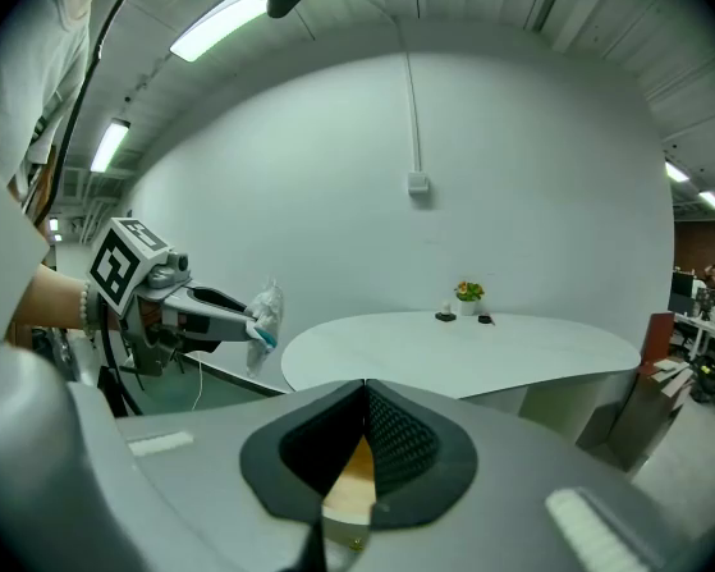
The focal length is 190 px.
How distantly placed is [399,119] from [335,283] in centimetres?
84.9

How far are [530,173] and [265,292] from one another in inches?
41.90

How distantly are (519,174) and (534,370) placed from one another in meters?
0.80

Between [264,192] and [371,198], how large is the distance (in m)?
0.64

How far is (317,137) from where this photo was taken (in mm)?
850

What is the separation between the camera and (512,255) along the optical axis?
68.7 cm

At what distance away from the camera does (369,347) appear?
0.55 meters

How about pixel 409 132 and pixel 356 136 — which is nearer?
pixel 409 132

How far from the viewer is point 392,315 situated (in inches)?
32.17

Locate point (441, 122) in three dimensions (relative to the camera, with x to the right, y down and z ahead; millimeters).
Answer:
(369, -743, 670)

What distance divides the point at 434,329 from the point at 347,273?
0.48 meters

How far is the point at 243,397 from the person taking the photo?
130.4 cm

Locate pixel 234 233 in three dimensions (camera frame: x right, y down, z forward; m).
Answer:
(-0.787, -0.334, 1.112)

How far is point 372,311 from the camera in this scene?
0.92 m

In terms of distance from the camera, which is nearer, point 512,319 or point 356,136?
point 512,319

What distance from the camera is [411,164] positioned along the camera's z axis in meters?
0.75

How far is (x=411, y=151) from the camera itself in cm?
74.0

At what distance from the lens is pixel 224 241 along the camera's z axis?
1.15m

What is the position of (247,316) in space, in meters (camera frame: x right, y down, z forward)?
(-0.119, 0.033, 0.194)

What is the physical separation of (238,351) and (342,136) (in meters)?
1.55
